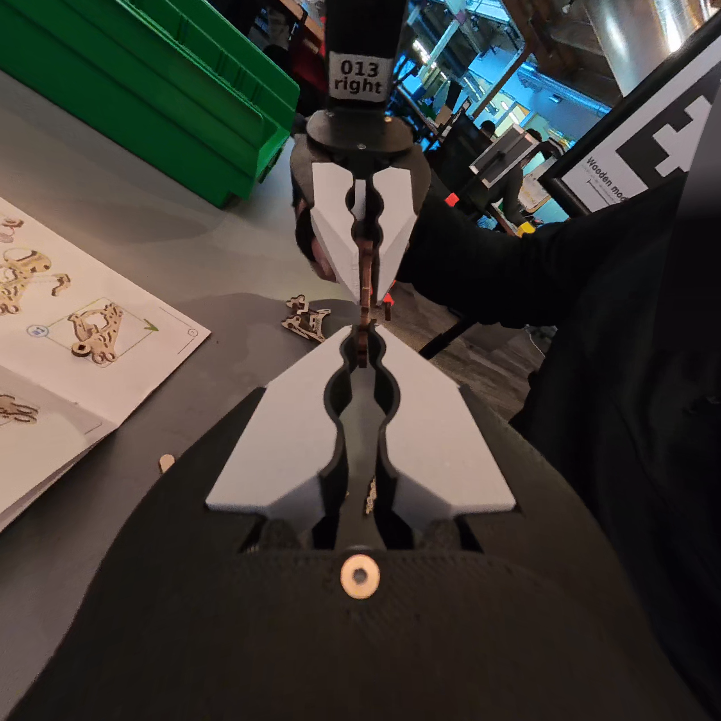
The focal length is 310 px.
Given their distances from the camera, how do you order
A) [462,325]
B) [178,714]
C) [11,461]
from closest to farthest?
[178,714], [11,461], [462,325]

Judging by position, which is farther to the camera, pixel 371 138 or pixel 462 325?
pixel 462 325

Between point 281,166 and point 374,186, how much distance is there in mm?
371

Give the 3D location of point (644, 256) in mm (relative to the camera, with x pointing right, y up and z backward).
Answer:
(247, 90, -271)

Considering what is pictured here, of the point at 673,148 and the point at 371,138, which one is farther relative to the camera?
the point at 673,148

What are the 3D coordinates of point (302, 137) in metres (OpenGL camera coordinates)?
(-0.038, 0.149, -0.208)

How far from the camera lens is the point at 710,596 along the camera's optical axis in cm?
18.2

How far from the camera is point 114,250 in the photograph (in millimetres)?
222

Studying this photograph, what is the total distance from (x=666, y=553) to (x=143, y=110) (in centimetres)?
50.8

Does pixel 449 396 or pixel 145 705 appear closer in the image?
pixel 145 705

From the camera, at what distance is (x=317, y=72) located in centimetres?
173.8

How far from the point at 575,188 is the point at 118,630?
0.670 metres

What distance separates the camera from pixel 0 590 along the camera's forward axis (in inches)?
4.57

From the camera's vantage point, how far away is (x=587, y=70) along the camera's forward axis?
4.888 m

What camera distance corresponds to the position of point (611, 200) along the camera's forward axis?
48.6cm

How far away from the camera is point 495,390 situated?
7.627 feet

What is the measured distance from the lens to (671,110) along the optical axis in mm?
424

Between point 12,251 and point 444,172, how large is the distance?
2696 mm

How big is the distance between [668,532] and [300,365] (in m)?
0.265

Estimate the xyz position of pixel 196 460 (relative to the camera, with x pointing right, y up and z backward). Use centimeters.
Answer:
(-3.8, -2.3, -7.3)

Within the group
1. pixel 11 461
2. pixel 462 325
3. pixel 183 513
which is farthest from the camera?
pixel 462 325

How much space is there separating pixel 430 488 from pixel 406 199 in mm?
177

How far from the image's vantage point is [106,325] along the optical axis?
189mm
